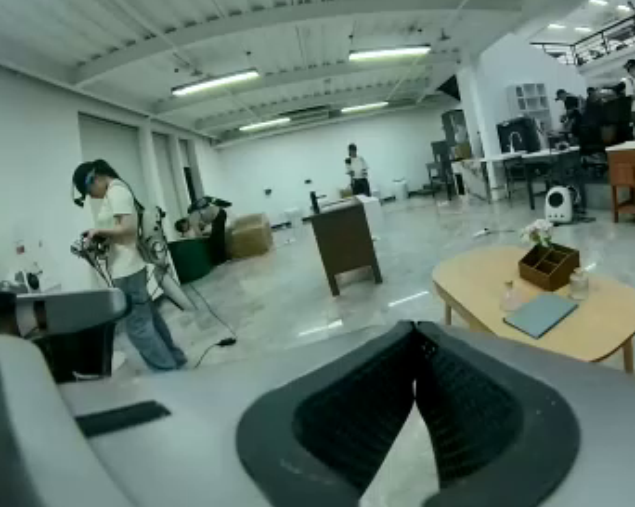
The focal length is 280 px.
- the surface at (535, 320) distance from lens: 0.72 m
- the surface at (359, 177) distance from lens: 5.17 m
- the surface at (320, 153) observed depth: 5.70 m
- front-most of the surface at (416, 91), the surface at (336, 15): the surface at (336, 15)
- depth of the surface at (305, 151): 5.76 m
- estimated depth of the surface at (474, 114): 4.20 m
